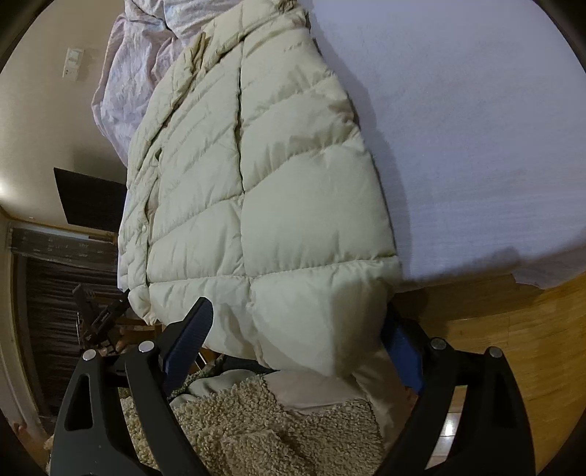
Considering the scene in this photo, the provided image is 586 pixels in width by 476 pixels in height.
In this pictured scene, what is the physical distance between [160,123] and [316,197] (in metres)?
0.359

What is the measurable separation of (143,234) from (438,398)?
0.306 m

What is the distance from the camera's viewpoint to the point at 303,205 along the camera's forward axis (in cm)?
8.8

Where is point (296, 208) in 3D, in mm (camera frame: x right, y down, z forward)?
(2, -12, 90)

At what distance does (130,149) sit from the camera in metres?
0.441

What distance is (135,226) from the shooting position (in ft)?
0.953

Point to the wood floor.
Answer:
(513, 330)

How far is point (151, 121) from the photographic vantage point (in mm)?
310

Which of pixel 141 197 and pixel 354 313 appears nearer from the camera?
pixel 354 313

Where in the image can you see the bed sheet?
[476,128]

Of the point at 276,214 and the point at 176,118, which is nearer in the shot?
the point at 276,214

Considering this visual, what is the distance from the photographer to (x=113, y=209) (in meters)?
1.213

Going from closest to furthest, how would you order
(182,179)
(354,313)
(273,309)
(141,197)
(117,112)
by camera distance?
(354,313), (273,309), (182,179), (141,197), (117,112)

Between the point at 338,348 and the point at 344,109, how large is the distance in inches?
4.11

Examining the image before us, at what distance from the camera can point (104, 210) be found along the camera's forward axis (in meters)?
1.188

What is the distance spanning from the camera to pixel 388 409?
22.4 centimetres

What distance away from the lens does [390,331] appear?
8.4cm

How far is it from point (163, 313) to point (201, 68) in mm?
310

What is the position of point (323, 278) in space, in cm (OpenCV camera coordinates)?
(1.2, 1.5, 8.2)
